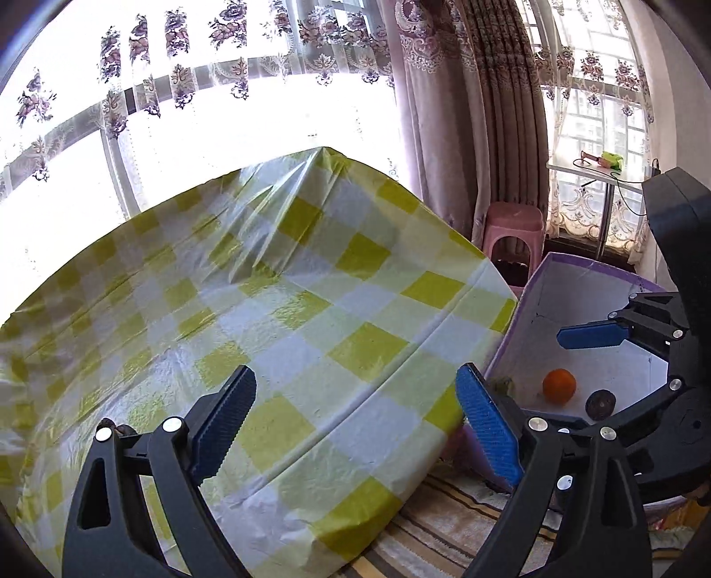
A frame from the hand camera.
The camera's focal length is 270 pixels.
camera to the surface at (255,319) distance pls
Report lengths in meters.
0.322m

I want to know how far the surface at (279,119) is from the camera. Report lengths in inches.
25.4in

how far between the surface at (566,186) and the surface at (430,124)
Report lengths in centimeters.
112.2cm

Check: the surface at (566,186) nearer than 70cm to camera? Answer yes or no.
no

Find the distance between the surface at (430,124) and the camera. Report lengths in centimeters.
85.0cm

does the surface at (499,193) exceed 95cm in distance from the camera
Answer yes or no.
yes

